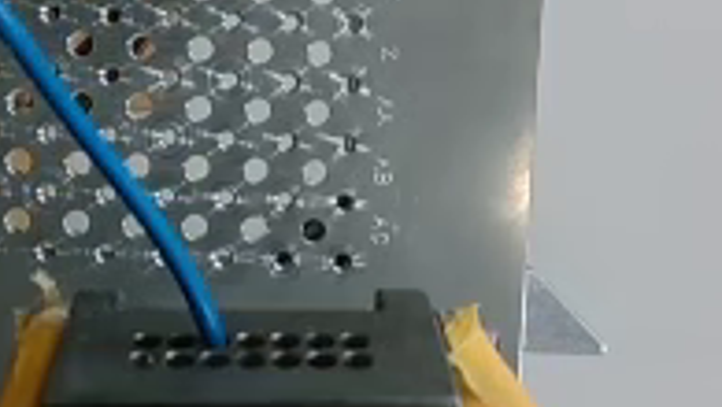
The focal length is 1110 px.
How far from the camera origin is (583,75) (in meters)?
0.391

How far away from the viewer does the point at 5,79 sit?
358mm

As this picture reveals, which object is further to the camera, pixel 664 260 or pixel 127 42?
pixel 664 260

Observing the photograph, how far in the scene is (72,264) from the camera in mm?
366

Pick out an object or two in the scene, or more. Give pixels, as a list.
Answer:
- black connector (257, 364)

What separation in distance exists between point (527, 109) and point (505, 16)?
3.1cm

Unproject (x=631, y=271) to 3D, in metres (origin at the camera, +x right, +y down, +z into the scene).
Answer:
(0.095, 0.024, 0.409)

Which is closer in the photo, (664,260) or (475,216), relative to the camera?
(475,216)

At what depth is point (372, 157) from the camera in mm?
375

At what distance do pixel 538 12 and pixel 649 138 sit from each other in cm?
6.2

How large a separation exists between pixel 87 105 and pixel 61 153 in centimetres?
1.8

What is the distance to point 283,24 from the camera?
1.205ft

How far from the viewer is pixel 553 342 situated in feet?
1.330

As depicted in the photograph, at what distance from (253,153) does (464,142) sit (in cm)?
7.0

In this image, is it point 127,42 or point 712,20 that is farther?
point 712,20

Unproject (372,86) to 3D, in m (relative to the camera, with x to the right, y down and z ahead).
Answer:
(0.004, -0.039, 0.372)

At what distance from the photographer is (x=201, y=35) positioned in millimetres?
364

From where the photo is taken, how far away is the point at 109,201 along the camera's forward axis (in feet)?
1.200
